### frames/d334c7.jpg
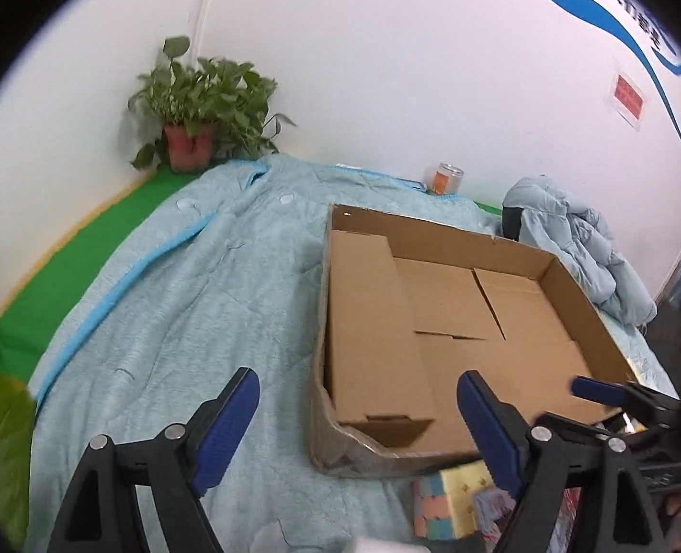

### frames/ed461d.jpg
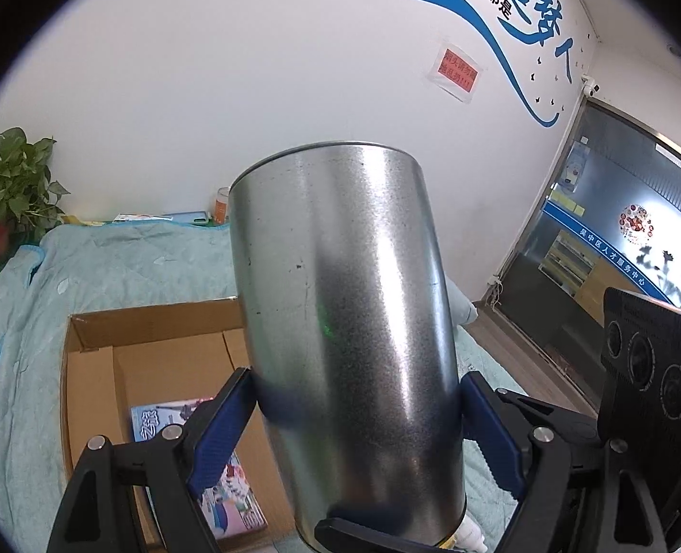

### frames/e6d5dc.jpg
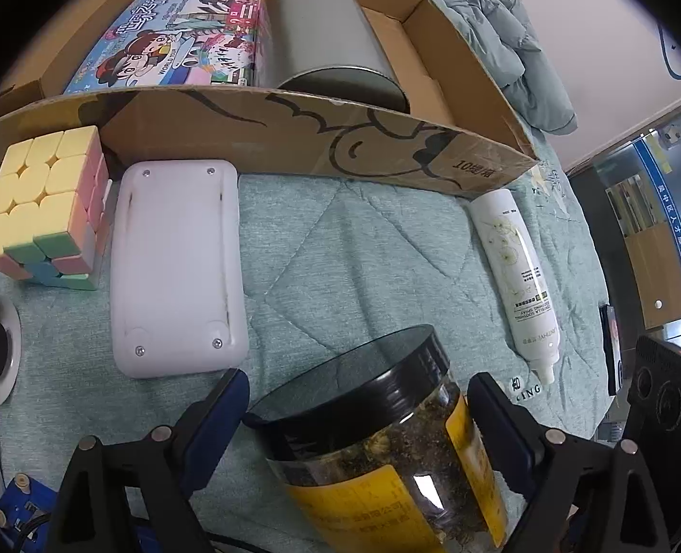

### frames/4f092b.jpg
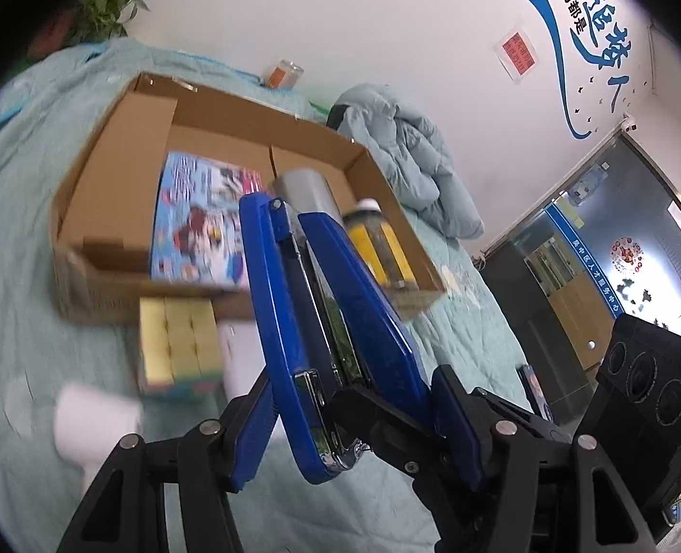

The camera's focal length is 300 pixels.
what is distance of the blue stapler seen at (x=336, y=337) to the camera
Roughly 0.114 m from the viewpoint.
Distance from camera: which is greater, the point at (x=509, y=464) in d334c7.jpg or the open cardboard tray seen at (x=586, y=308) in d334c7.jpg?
The open cardboard tray seen at (x=586, y=308) in d334c7.jpg.
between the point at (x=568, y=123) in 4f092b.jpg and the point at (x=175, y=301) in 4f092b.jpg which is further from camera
I think the point at (x=568, y=123) in 4f092b.jpg.
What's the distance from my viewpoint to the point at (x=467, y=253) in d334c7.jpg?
I'd say 0.470 m.
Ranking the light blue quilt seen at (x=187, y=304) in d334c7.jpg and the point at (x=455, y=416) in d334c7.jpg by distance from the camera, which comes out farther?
The light blue quilt seen at (x=187, y=304) in d334c7.jpg is farther.
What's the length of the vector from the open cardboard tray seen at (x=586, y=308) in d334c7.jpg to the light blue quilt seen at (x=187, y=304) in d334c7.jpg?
About 0.590 m.
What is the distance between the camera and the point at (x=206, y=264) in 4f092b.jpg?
Depth: 0.227 m.
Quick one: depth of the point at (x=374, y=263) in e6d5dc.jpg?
The depth is 0.181 m.
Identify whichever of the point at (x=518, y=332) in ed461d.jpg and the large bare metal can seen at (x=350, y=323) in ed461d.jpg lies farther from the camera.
The point at (x=518, y=332) in ed461d.jpg, by depth.
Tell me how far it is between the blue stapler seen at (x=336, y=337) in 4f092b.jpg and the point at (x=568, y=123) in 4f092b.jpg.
About 2.107 m.
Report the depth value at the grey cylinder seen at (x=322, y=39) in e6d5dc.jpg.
The depth is 0.114 m.
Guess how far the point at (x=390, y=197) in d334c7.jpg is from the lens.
Approximately 0.729 m.
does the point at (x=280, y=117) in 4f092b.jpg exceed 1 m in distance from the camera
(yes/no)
no
